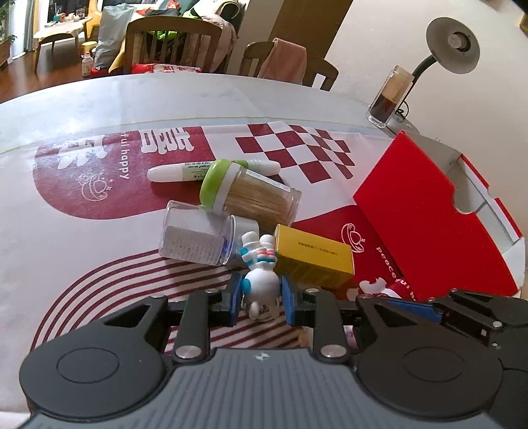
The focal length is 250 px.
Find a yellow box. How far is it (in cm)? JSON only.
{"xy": [313, 261], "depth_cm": 18.3}
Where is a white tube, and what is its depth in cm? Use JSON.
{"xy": [178, 172], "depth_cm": 21.9}
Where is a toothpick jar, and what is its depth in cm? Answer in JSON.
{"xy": [251, 195], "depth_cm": 19.5}
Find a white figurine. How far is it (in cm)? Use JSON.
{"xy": [261, 280], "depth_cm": 13.4}
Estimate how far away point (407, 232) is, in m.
0.230
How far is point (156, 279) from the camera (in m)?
0.165
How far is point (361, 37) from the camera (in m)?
0.809
